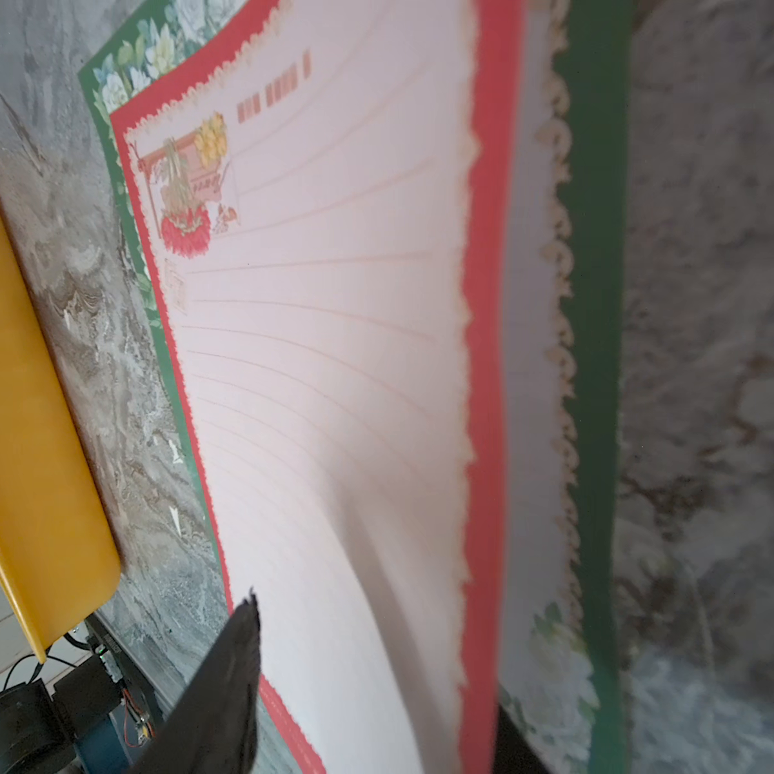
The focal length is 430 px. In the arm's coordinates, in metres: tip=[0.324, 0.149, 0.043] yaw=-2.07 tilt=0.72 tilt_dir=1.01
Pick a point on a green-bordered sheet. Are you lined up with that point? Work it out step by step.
Green-bordered sheet: pixel (592, 336)
Spot straight below the gripper: (419, 544)
Offset right in the image ≈ 0.029 m
Offset up in the image ≈ 0.062 m
Image right, in the arm's axes = (cos(yaw), sin(yaw)) = (cos(-2.07), sin(-2.07)) = (-0.479, -0.878)
Image up, in the arm's axes = (-sin(yaw), cos(yaw)) = (0.878, -0.479)
Move = offset right × image right + offset up × image up = 0.029 × (-0.479, -0.878) + 0.062 × (0.878, -0.479) = (0.041, -0.055) m
Goal = tip + move = (0.324, 0.149) + (0.041, -0.055) = (0.365, 0.094) m
Length of the move = √(0.041² + (-0.055)²) = 0.069 m
Lined up (within 0.02 m)? 0.069 ≥ 0.02, so no
